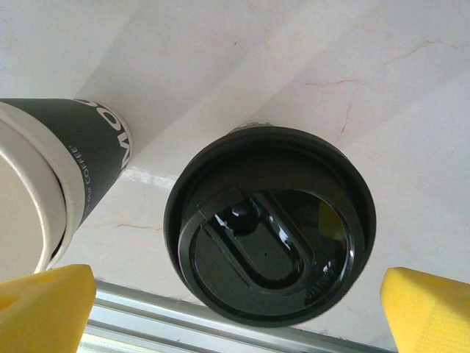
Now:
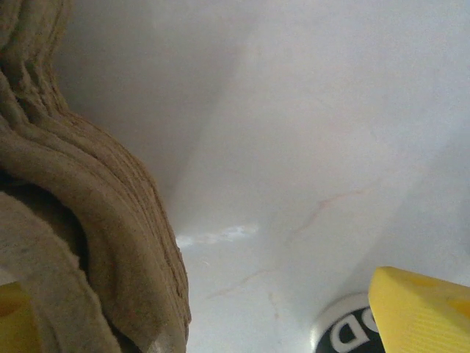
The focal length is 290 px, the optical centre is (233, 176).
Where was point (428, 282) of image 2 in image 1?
on the gripper
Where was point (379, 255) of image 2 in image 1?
[440, 113]
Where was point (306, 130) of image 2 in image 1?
out of view
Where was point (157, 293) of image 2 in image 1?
out of view
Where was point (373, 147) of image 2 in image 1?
out of view
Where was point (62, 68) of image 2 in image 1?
out of view
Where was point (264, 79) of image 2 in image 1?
out of view
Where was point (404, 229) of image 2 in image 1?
[469, 98]
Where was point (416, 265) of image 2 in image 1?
[460, 139]
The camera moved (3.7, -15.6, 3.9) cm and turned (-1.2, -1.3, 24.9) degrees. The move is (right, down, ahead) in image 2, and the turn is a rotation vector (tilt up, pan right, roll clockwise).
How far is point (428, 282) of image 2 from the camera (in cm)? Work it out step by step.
Match in image 1: it moves with the camera, so can't triangulate
Estimated depth ≈ 7.9 cm
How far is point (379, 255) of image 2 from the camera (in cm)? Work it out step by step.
Match in image 1: (440, 113)
Lens distortion: small
Corrected for the turn = (440, 113) rotated by (1.2, 1.3, -24.9) degrees = (403, 21)
Parallax in y = 21 − 255 = -234 px
Pixels from centre = 21 − 176 = -155 px
Depth = (focal length × move down − pixels from centre × move ahead) ÷ parallax = (290 × (-15.6) − (-155) × 3.9) ÷ (-234) = (-4524 − (-604.5)) ÷ (-234) = -3919.5 ÷ (-234) = 16.8 cm
